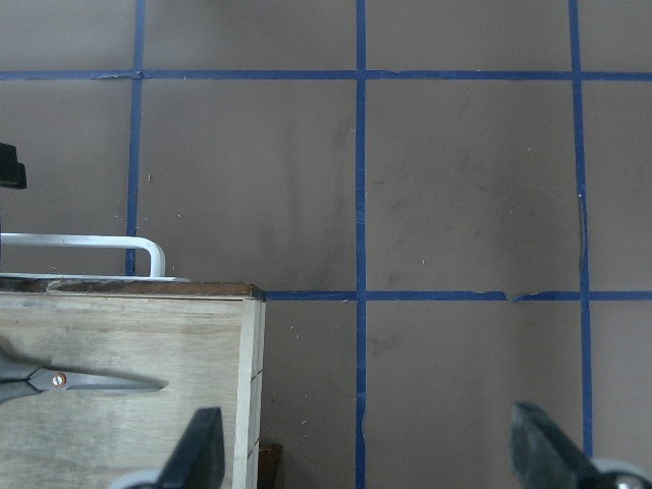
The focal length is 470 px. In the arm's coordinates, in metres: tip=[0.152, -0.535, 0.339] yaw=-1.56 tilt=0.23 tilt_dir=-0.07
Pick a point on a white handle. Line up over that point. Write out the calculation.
White handle: pixel (7, 238)
Where the gripper would land: (337, 342)
Error right in the picture: about -0.249 m
Error up in the picture: about 0.092 m
Picture right, in the arm's axes = (cos(yaw), sin(yaw)) = (cos(-1.56), sin(-1.56)) = (0.011, -1.000)
Picture up, in the arm's axes = (-sin(yaw), cos(yaw)) = (1.000, 0.011)
Move = error right * picture right + error up * picture up = -0.249 * (0.011, -1.000) + 0.092 * (1.000, 0.011) = (0.089, 0.250) m
Target = tip + move = (0.152, -0.535) + (0.089, 0.250) = (0.241, -0.285) m
Length of the move = sqrt(0.089^2 + 0.250^2) = 0.265 m
Already lined up (within 0.02 m)? 0.265 >= 0.02, so no
